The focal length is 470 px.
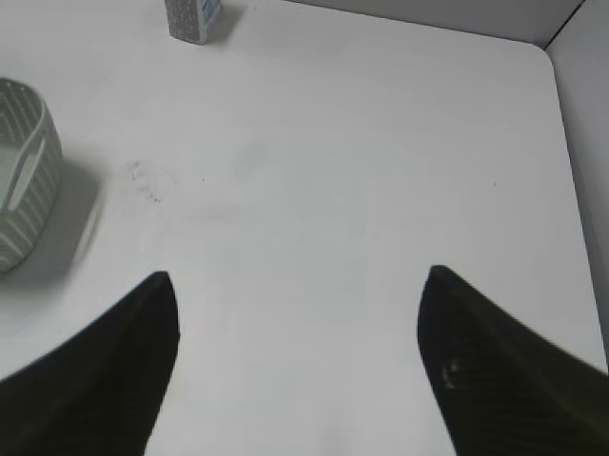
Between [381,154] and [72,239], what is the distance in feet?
0.942

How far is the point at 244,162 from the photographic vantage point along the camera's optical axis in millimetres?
440

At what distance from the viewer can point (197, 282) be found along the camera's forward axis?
0.379 m

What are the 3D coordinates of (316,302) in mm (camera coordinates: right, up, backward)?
(8, -75, -382)

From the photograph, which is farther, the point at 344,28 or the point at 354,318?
the point at 344,28

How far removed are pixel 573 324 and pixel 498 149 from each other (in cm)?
18.1

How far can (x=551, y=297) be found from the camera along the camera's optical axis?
40.5 centimetres

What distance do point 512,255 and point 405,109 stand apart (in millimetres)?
181

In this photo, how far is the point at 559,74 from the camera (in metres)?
0.535

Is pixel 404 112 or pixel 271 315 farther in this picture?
pixel 404 112

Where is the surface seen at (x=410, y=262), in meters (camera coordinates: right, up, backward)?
(0.091, -0.045, -0.408)

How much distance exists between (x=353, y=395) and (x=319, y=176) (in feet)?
0.641

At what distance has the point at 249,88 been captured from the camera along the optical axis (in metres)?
0.484

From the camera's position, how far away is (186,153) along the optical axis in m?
0.438

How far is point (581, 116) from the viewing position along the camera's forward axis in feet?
1.618

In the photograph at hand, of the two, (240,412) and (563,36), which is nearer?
(240,412)

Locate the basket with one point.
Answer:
[21, 181]

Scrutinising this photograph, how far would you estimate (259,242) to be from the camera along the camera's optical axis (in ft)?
1.319
